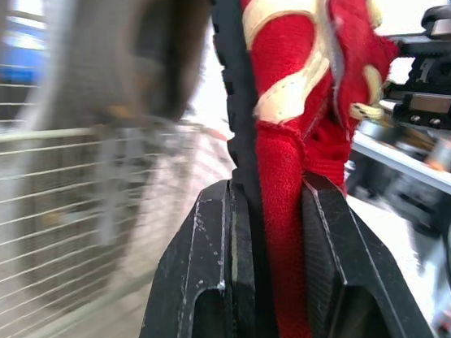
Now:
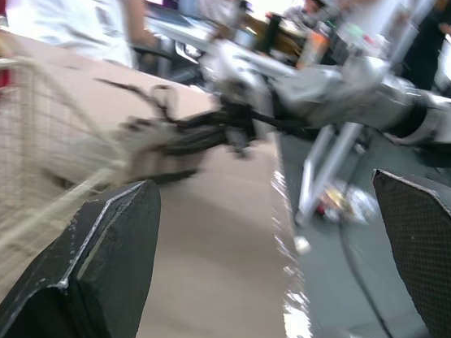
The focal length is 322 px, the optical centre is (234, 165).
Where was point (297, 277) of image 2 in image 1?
out of view
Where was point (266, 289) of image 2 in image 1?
out of view
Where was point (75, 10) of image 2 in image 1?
hidden
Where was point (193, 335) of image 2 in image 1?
out of view
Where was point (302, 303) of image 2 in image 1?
out of view
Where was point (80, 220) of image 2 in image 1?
on the gripper
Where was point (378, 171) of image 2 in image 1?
on the gripper
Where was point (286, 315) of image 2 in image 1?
out of view
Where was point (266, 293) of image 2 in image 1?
out of view
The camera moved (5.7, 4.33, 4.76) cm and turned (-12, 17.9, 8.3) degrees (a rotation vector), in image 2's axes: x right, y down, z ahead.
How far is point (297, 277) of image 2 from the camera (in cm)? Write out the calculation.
Match in image 1: out of view, so can't triangulate
Estimated depth ≈ 31.3 cm
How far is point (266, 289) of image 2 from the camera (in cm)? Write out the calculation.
Match in image 1: out of view, so can't triangulate
Estimated depth ≈ 28.9 cm
